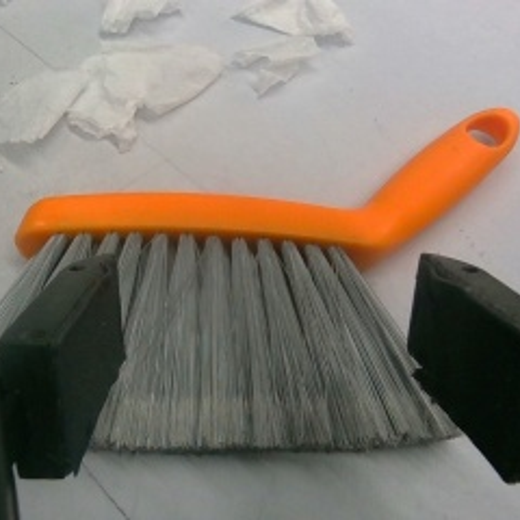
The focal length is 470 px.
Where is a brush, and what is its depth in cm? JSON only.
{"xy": [267, 367], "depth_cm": 11.6}
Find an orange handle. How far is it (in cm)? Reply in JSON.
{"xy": [369, 228], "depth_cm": 15.9}
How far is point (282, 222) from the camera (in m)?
0.155
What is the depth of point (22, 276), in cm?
14.8
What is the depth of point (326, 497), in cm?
12.5
